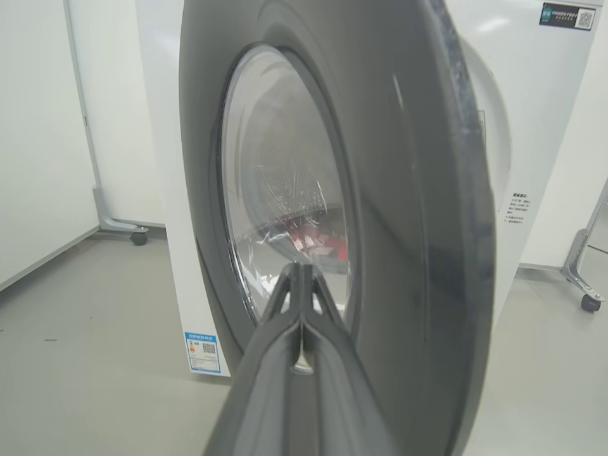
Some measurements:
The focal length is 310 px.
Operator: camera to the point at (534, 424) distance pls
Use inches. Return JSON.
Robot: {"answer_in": 23.4}
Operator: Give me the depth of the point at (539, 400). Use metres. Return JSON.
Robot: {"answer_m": 0.650}
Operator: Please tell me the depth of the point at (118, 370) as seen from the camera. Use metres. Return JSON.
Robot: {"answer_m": 0.671}
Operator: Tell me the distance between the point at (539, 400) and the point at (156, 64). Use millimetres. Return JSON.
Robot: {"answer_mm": 971}
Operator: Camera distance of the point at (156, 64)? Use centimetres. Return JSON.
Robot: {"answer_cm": 43.7}
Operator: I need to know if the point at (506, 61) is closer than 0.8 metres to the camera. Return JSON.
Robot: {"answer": true}
